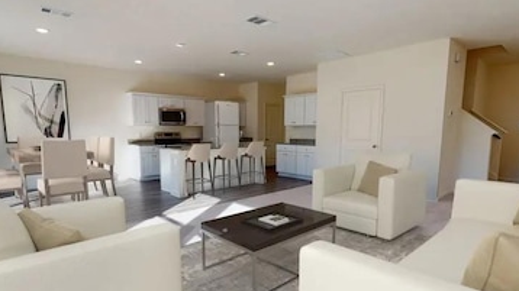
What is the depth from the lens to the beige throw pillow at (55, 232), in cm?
140.7
